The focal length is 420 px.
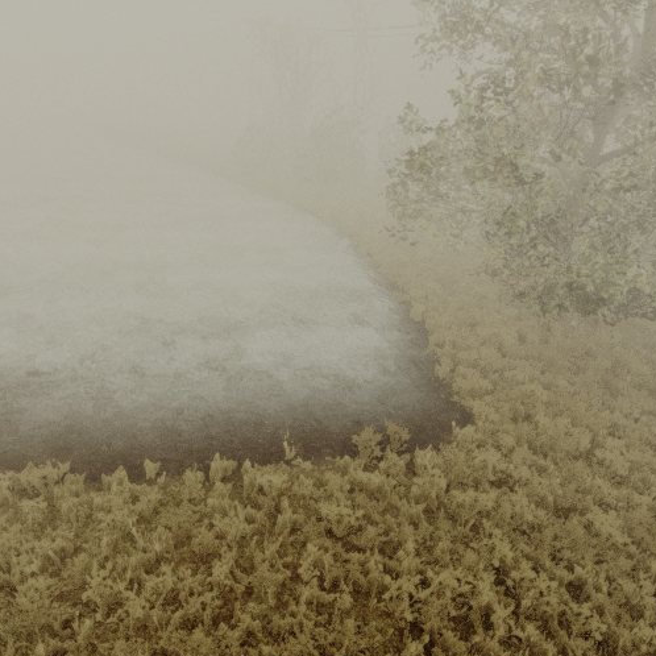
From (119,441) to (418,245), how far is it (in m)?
15.1

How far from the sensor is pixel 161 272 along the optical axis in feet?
50.5

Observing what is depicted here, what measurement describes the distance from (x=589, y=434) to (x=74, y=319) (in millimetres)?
13110

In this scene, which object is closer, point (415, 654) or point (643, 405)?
point (415, 654)

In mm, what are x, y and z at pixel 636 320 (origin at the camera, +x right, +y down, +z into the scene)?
(10845, -305, 15205)

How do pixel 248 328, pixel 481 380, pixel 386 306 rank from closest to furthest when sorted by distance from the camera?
pixel 481 380, pixel 248 328, pixel 386 306

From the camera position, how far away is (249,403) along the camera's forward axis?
9.29 m

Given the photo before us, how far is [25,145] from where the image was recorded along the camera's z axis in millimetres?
33492

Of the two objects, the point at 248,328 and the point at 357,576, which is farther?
the point at 248,328

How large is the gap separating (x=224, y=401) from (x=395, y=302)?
25.4ft

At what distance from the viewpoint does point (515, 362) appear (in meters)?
11.6

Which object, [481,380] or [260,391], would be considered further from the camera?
[481,380]

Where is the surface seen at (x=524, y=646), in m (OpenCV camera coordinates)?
(2.51, 4.05, 5.71)

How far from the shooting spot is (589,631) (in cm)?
583

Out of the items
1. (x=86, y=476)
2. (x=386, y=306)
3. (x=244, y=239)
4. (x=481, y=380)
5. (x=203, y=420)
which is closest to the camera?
(x=86, y=476)

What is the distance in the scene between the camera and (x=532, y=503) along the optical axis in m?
7.14

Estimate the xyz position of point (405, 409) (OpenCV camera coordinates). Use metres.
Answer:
(1.74, 1.82, 9.81)

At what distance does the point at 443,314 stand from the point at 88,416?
1024cm

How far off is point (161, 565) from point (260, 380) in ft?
15.3

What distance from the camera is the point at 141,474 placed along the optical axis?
23.8ft

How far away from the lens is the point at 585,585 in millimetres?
6591

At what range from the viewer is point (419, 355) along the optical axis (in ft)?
39.3
